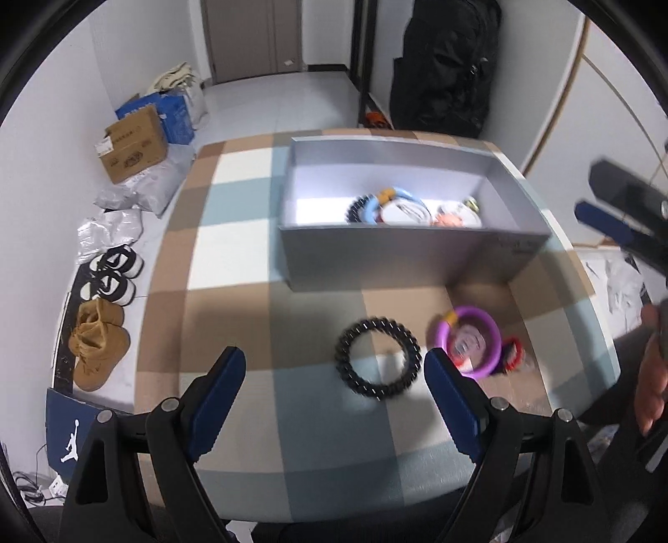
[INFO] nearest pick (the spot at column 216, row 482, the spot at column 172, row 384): the spot at column 216, row 482
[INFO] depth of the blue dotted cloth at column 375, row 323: blue dotted cloth not found
